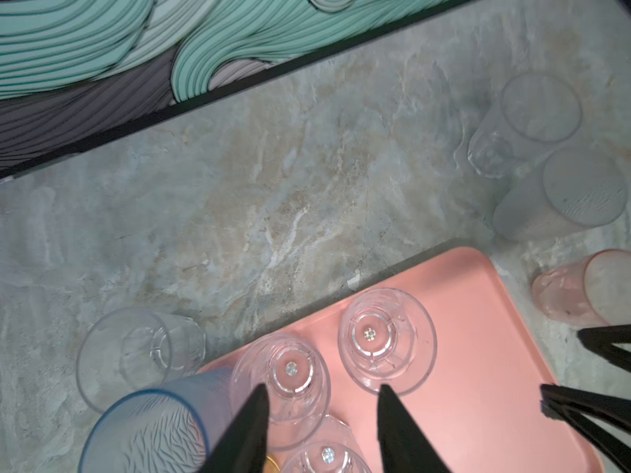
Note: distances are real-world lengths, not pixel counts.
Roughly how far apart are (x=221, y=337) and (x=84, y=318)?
0.570ft

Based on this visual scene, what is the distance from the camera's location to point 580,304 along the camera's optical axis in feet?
0.796

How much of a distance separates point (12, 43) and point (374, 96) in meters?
0.424

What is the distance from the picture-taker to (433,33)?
41.4cm

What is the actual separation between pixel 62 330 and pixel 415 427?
43.1cm

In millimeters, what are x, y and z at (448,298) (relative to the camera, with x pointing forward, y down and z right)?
(314, 70, 160)

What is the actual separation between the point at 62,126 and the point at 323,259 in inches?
16.23

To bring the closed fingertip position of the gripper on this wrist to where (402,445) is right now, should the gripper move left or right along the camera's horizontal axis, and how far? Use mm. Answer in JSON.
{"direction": "right", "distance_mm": 19}

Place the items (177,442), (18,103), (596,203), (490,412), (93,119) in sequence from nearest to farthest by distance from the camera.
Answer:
(177,442)
(596,203)
(490,412)
(18,103)
(93,119)

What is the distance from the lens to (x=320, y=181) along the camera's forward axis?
362mm

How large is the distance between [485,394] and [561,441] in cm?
8.6

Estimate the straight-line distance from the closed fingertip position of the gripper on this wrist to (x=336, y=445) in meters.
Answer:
0.246

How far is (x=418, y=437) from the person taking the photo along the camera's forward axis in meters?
0.067

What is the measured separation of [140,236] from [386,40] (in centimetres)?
44.9

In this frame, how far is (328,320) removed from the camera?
31.4 centimetres

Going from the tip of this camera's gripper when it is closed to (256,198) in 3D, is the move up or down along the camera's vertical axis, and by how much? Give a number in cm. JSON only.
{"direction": "up", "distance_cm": 9.9}

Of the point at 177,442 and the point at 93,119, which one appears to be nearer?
the point at 177,442

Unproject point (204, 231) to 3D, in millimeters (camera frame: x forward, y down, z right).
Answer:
(353, -6, -145)

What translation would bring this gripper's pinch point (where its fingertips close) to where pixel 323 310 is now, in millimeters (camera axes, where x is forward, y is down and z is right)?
(214, 29, 6)

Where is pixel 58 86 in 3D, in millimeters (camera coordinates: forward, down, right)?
(348, -178, -325)

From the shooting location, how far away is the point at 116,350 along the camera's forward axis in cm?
31.5

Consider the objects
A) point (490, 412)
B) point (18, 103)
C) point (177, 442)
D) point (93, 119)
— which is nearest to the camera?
point (177, 442)

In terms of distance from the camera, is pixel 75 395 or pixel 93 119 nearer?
pixel 75 395

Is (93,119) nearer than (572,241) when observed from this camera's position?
No

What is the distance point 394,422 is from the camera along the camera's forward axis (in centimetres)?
7.3

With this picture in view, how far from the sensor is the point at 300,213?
35.2 centimetres

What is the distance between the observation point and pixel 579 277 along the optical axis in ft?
0.804
